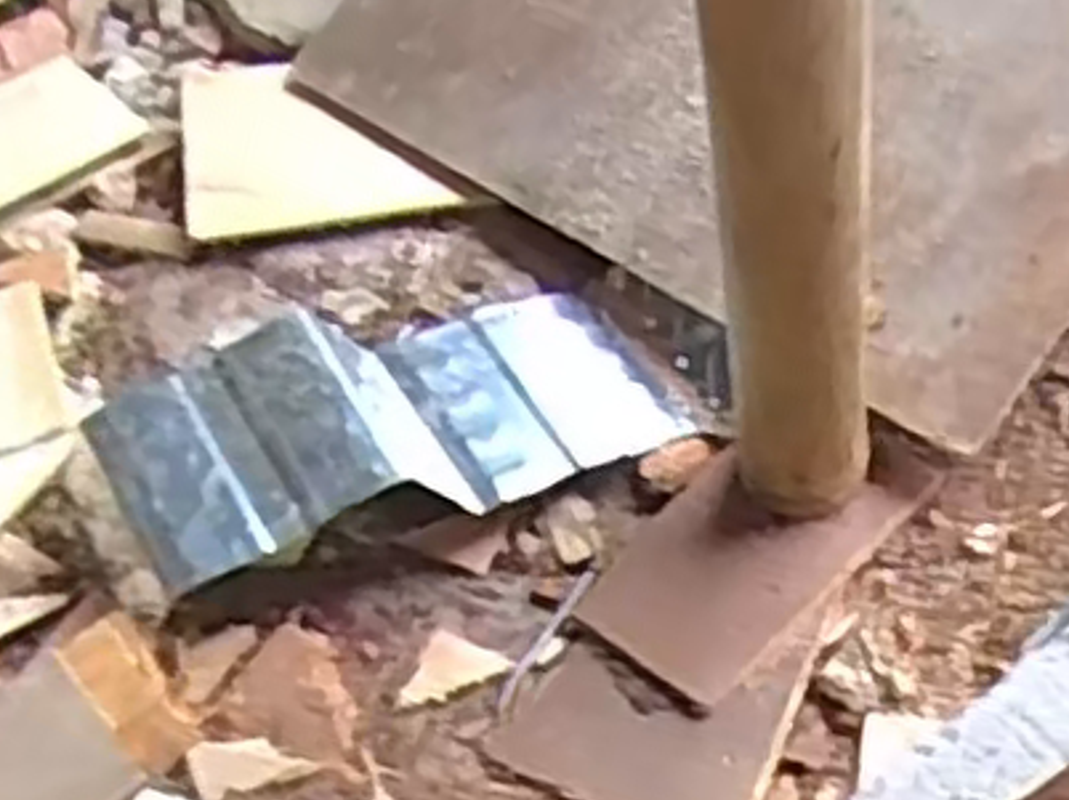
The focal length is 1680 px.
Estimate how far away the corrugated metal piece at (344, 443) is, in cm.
89.0
